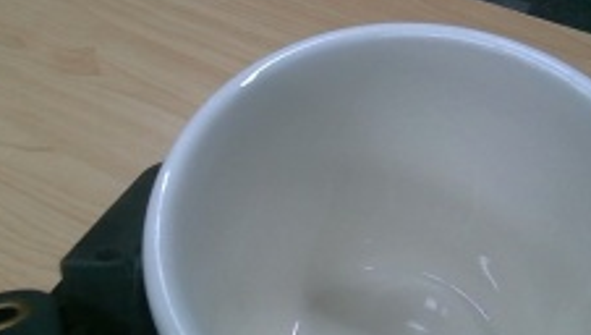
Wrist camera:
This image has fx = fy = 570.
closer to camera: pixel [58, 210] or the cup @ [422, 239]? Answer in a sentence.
In this photo, of pixel [58, 210] and the cup @ [422, 239], the one closer to the camera is the cup @ [422, 239].
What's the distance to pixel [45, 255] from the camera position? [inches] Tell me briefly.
The distance from the camera to pixel [45, 255] is 12.4 in.
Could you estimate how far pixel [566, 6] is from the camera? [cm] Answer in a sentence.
Seen from the camera, pixel [566, 6] lies at a depth of 133.8 cm.
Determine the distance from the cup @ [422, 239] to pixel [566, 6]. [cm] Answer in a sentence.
A straight line from the cup @ [422, 239] to pixel [566, 6] would be 145.1 cm long.
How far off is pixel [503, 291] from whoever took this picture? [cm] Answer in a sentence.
From the viewpoint of this photo, pixel [503, 291] is 9.8 cm away.
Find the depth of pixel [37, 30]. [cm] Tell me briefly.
Along the camera's viewing axis, pixel [37, 30] is 42.2 cm out.
